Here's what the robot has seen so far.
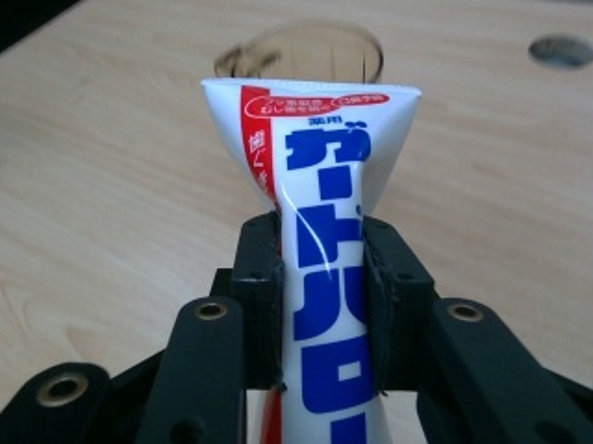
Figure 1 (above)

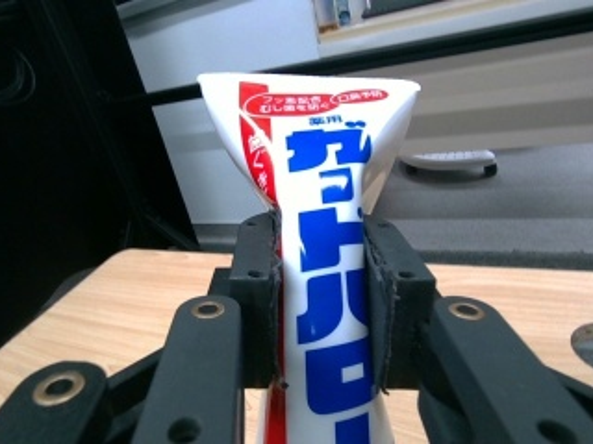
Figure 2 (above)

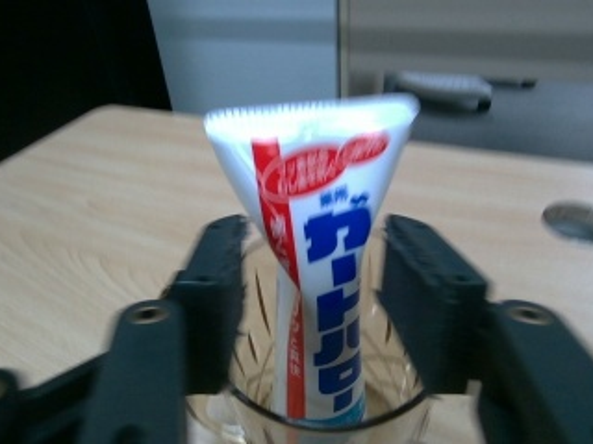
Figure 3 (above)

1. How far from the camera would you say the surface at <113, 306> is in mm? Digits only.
263
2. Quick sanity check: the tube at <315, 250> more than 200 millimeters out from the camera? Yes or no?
no
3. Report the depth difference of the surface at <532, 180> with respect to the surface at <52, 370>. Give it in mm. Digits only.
110
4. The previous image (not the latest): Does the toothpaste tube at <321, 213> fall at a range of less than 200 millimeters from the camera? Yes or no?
yes
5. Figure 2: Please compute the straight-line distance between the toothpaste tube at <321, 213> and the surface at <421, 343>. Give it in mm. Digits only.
34
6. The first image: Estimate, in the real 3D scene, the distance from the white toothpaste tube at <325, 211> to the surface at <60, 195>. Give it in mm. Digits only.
295
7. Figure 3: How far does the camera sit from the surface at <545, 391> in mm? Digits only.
52
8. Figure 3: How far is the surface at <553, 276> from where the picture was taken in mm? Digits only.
258
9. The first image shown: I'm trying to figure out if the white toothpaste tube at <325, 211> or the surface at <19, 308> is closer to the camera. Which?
white toothpaste tube at <325, 211>
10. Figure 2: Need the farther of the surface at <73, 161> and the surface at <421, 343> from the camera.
surface at <73, 161>
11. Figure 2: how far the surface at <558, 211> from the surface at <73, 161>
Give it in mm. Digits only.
1611
